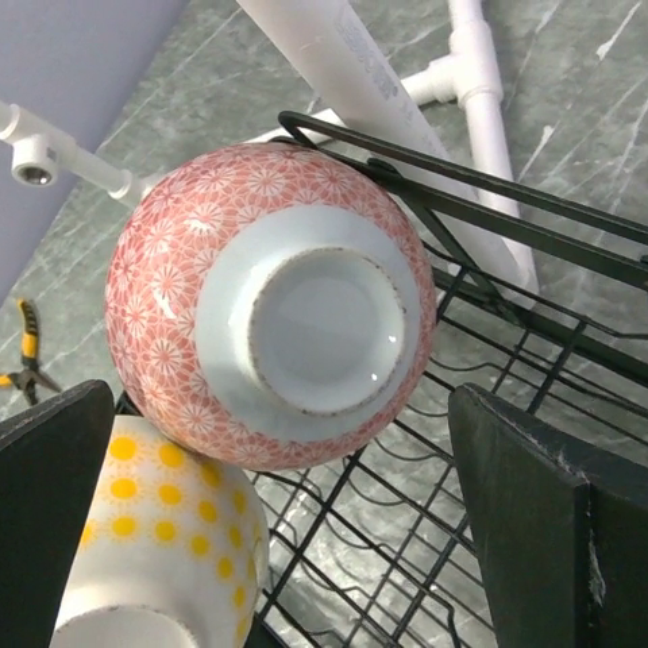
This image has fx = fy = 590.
**Question:** Estimate the pink-patterned bowl near (269, 290)'s real width, not how big it looks in the image. Use inches.
**Answer:** The real-world width of the pink-patterned bowl near (269, 290) is close to 4.1 in.

**Question:** What's the distance from my viewpoint to the rack near (408, 546)? Use inches.
**Answer:** In camera coordinates, the rack near (408, 546) has a depth of 16.1 in.

**Question:** At what distance from the camera does the yellow-dotted bowl near (170, 563) appear? Use inches.
**Answer:** The yellow-dotted bowl near (170, 563) has a depth from the camera of 6.9 in.

**Question:** Estimate the camera's range to the pink-patterned bowl near (269, 290). Use inches.
**Answer:** The z-distance from the camera to the pink-patterned bowl near (269, 290) is 6.1 in.

**Question:** From the pink-patterned bowl near (269, 290), how far is the rack near (408, 546)? Use inches.
**Answer:** The distance separating the pink-patterned bowl near (269, 290) and the rack near (408, 546) is roughly 12.4 in.

